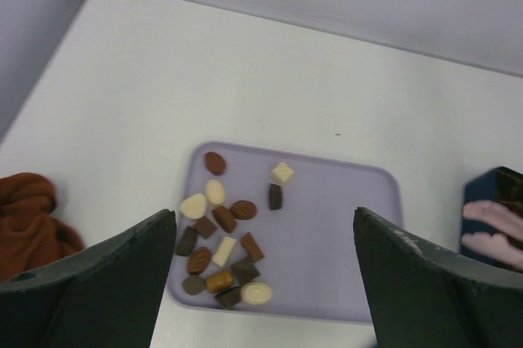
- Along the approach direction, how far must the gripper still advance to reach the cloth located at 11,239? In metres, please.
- 0.064 m
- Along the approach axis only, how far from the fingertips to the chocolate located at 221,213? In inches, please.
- 5.1 in
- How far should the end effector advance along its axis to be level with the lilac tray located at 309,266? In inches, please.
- 3.2 in
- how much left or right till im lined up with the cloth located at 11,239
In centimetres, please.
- Left: 24.5 cm
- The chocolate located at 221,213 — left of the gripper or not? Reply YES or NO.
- YES
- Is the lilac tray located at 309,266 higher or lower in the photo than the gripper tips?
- Lower
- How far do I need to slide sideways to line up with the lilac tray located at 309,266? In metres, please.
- Right: 0.055 m
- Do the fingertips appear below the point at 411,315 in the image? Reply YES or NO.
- NO
